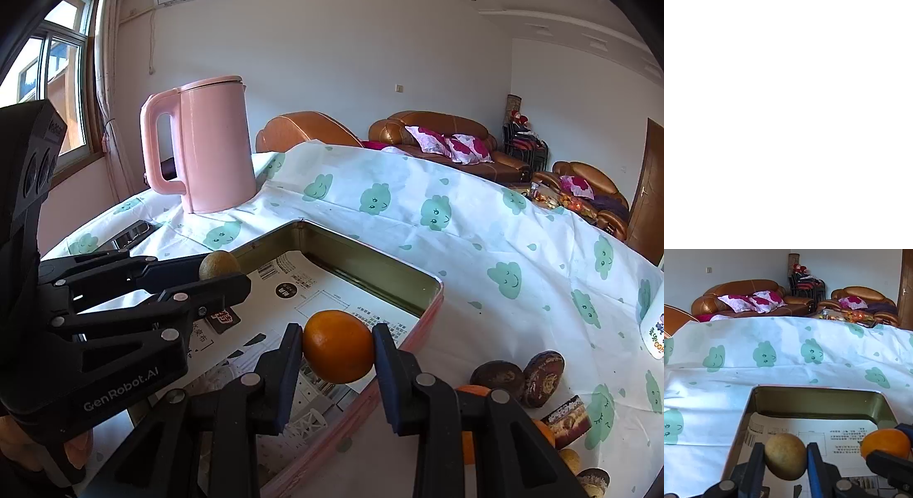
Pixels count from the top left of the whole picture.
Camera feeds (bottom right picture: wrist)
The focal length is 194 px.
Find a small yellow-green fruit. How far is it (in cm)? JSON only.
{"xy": [785, 456], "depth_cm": 10.4}
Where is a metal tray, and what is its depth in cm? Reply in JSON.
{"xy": [816, 394], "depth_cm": 21.6}
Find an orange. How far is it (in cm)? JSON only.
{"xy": [885, 442], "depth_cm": 12.2}
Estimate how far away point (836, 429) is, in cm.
21.9
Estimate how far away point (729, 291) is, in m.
2.38
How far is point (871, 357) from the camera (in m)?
0.38
